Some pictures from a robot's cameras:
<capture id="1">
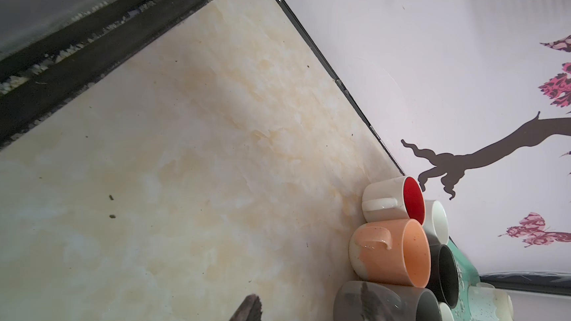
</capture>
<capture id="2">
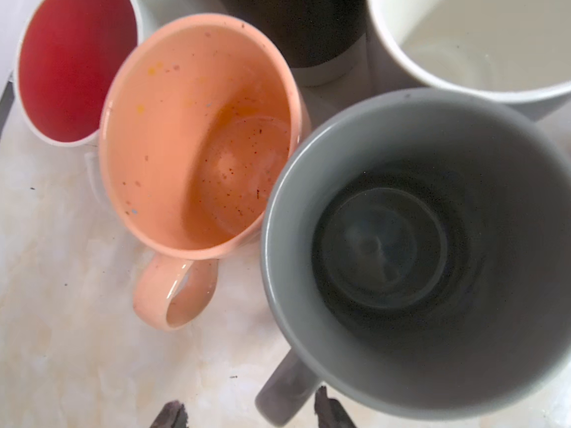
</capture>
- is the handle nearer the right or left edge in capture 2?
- left
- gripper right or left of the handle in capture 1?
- left
